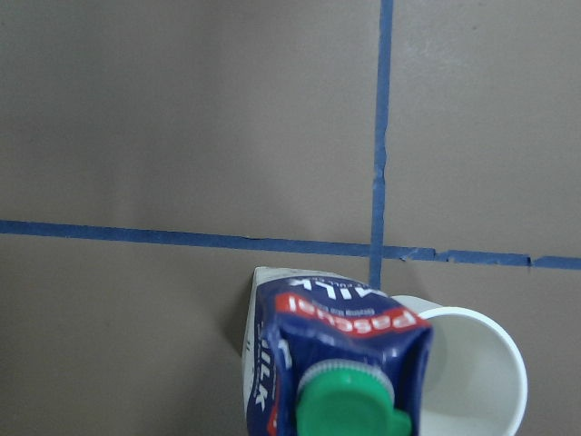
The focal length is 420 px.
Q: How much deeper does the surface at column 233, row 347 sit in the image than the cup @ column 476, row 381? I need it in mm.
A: About 43 millimeters.
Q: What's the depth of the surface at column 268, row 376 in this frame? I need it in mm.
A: About 151 millimeters.
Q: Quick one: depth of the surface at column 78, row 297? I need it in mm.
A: About 308 millimeters.
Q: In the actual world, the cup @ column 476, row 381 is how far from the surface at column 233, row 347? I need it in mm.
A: About 168 millimeters.
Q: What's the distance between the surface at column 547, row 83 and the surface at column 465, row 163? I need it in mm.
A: About 98 millimeters.
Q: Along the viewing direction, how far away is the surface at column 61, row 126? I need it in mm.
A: About 312 millimeters.
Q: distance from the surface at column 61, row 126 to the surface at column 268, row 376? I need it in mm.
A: About 260 millimeters.
